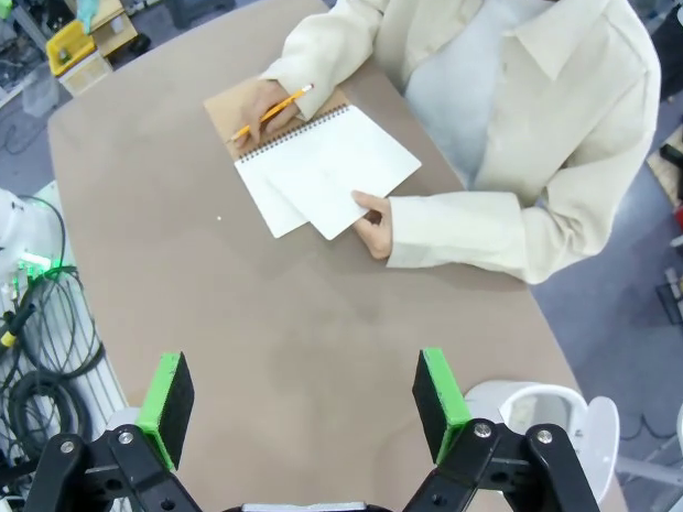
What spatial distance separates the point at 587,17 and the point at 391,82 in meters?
0.388

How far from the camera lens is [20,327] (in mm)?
589

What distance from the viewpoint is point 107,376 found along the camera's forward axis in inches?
25.30

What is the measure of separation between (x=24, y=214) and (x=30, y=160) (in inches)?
59.51

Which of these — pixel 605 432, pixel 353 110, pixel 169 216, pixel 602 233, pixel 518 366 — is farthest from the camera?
pixel 353 110

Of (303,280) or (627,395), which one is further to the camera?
(627,395)

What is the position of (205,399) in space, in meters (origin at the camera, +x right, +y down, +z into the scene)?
(-0.187, 0.196, 0.504)

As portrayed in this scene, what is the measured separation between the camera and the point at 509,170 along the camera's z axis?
1.693 feet

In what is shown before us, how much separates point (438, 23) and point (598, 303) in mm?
1417

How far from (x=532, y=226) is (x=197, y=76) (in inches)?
23.48

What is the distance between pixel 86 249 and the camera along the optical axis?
1.815 feet

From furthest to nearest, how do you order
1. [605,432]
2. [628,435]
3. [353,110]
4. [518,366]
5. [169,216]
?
[628,435], [353,110], [169,216], [518,366], [605,432]

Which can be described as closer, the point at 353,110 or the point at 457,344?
the point at 457,344

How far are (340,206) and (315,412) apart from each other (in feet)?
0.942

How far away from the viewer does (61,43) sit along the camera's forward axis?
1.511 m

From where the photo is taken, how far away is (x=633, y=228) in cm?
150.2

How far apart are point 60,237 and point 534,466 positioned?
881 mm

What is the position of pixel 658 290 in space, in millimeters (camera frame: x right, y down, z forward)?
(1469, 148, 1436)

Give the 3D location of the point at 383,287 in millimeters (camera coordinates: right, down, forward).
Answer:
(58, 44, 544)

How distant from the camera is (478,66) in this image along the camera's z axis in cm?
47.7

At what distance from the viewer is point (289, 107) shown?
56.3 centimetres

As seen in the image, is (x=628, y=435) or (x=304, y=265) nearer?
(x=304, y=265)

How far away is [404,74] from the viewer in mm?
618
